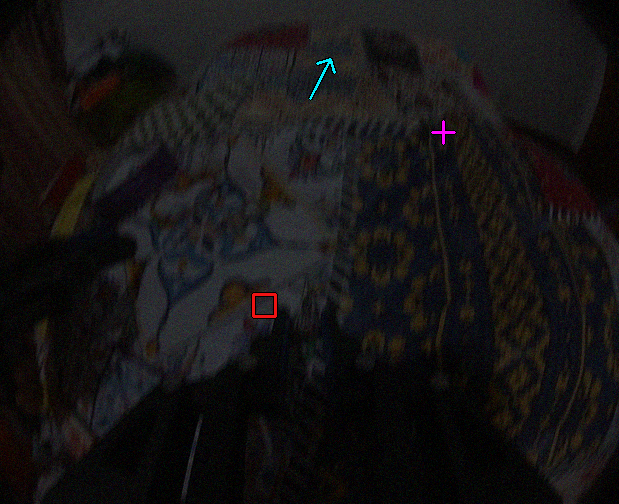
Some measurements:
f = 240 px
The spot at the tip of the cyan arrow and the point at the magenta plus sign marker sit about 16.6 inches from each other.
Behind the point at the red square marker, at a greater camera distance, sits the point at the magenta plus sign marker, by 1.4 inches.
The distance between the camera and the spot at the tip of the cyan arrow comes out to 16.7 inches.
